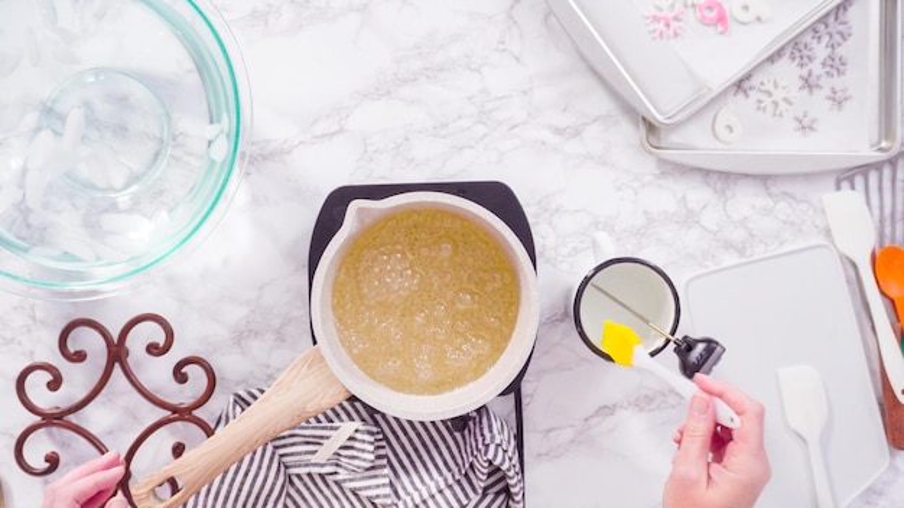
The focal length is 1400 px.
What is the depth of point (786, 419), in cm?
114.4
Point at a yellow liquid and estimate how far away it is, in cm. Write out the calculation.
Location: (425, 302)
Endpoints: (337, 328), (514, 273)
Apparent size = √((514 - 337)² + (328 - 273)²) = 185 px
Actual size ≈ 14.0 cm
Depth = focal length × actual size / apparent size = 1400 × 14.0 / 185 = 105.9 cm
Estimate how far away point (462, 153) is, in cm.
111.8
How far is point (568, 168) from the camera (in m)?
1.125
